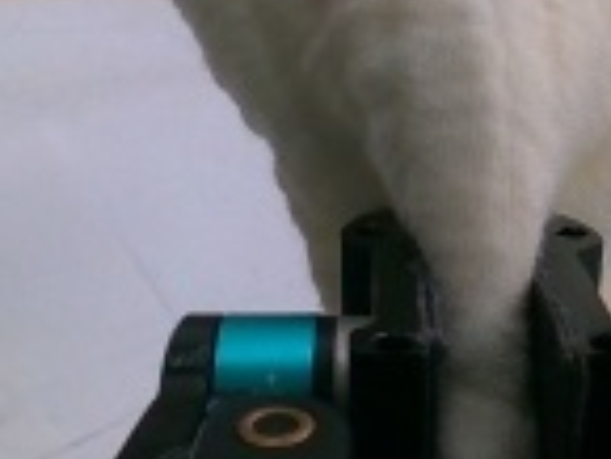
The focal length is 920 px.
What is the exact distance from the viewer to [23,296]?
0.381m

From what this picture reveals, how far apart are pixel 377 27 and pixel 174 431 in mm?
47

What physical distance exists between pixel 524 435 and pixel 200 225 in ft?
1.254

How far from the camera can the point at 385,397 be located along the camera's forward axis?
7.7cm

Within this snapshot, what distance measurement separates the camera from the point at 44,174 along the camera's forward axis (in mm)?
427

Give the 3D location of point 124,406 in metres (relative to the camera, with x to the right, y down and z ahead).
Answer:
(-0.072, 0.072, 0.376)

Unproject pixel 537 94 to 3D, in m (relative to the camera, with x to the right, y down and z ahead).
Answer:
(0.025, -0.014, 0.096)

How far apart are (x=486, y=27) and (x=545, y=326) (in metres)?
0.032

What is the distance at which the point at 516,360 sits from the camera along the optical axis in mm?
89

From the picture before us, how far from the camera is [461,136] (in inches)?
3.69

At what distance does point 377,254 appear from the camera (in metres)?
0.091

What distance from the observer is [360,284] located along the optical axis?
0.308 ft

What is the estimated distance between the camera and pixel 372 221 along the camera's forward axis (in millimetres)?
97

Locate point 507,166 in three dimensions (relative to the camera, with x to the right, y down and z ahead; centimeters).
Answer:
(2.1, -0.7, 9.4)

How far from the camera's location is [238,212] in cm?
48.4

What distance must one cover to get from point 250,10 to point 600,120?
0.135 ft
